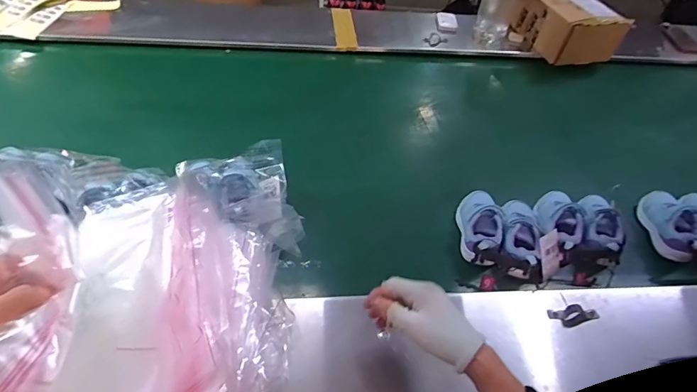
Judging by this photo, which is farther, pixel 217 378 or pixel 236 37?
pixel 236 37

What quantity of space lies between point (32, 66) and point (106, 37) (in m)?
0.18

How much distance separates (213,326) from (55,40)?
1.07m

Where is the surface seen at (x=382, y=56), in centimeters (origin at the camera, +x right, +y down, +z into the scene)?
(9.9, -39.9, 122.9)

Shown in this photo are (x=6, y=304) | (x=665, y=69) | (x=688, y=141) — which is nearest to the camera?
(x=6, y=304)

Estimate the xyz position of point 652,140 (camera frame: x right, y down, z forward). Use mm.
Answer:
(857, -155, 1209)

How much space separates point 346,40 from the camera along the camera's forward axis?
1.23m

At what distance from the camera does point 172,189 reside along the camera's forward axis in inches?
20.42

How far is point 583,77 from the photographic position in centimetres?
140.8

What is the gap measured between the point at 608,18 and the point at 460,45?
429 millimetres

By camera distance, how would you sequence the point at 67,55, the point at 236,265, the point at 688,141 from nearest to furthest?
the point at 236,265 < the point at 67,55 < the point at 688,141

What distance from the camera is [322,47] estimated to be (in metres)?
1.17

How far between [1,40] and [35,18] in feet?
0.34

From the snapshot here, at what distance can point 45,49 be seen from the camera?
105.5 centimetres

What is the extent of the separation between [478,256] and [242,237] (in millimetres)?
398

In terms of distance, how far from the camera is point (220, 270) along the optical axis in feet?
1.42

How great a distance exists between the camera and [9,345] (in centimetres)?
30.1

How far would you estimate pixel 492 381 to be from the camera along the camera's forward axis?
452 millimetres

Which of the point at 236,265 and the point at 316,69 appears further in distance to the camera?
the point at 316,69

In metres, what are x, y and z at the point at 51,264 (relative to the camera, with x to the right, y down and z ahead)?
(-0.246, 0.057, 0.356)

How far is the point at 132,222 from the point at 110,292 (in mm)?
90

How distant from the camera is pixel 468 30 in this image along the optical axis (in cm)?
130.1

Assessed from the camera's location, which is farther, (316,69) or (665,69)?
(665,69)
